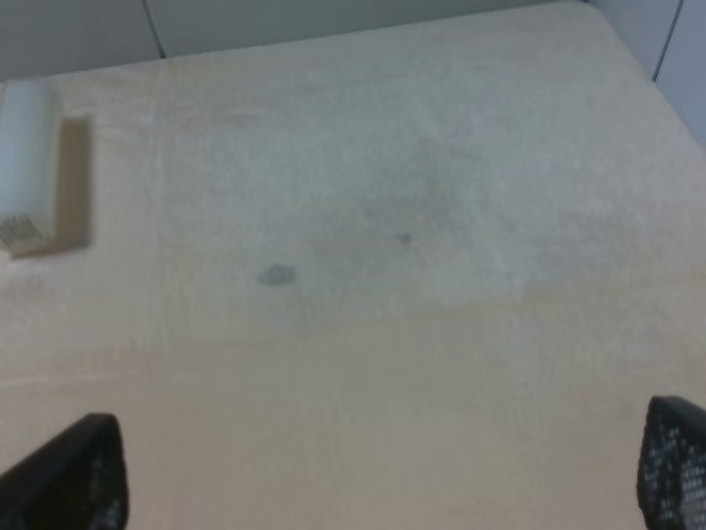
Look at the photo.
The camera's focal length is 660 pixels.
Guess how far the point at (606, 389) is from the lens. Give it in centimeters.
39.6 cm
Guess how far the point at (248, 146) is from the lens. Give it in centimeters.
55.3 cm
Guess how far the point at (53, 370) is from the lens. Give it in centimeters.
42.4 cm
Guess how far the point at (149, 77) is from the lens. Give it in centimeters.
62.0 cm
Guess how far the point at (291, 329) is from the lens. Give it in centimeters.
43.5 cm
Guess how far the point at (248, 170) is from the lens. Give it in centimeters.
53.5 cm
